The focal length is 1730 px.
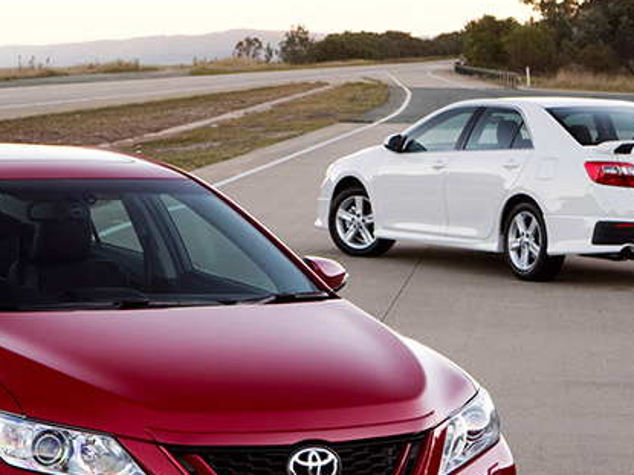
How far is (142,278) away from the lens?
20.1 feet

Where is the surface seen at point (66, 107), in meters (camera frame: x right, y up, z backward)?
(-7.11, 3.70, -48.84)

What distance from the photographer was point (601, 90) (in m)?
66.0

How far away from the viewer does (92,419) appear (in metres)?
4.72

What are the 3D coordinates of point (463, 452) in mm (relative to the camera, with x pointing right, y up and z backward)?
(437, -644, -5188)

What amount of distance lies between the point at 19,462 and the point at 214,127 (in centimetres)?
3625

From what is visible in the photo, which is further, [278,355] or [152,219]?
[152,219]

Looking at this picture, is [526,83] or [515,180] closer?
[515,180]

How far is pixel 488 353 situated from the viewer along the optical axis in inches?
430

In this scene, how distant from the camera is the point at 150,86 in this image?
72.1m

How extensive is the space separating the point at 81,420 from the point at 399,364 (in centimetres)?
114

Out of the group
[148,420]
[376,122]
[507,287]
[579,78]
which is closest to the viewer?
[148,420]

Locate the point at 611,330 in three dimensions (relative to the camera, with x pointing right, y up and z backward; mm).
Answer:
(2015, -642, -12009)

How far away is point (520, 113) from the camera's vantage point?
15343 millimetres

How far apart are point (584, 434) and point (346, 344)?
3.32 metres

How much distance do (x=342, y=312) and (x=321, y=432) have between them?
1229 millimetres

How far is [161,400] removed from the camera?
4.79 m

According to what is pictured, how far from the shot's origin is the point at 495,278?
49.1 ft

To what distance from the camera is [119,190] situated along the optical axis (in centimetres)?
639

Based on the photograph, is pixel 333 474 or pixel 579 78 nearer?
pixel 333 474

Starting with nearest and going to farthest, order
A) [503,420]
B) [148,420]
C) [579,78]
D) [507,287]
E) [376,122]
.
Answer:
[148,420]
[503,420]
[507,287]
[376,122]
[579,78]

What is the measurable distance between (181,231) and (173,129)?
33468 millimetres

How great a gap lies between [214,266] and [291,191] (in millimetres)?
16474
